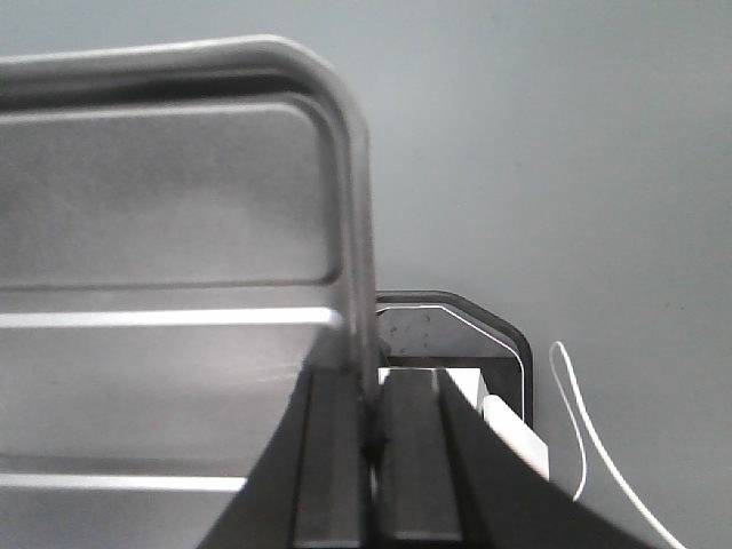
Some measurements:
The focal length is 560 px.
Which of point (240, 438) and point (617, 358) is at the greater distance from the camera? point (617, 358)
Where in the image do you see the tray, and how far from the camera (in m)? (173, 195), 0.11 metres
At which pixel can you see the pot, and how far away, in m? I can't find the pot in this picture.
